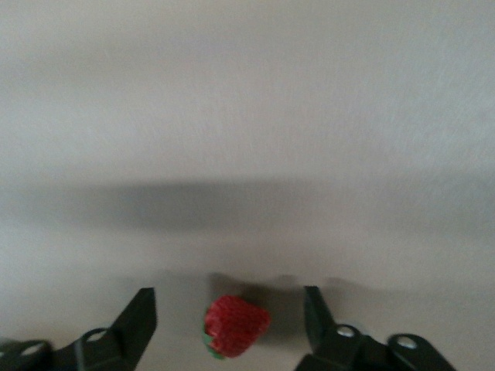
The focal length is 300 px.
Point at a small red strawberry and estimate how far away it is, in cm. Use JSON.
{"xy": [236, 322], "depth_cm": 15.5}
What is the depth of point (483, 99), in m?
0.134
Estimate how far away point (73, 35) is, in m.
0.191
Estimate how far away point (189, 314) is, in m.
0.185
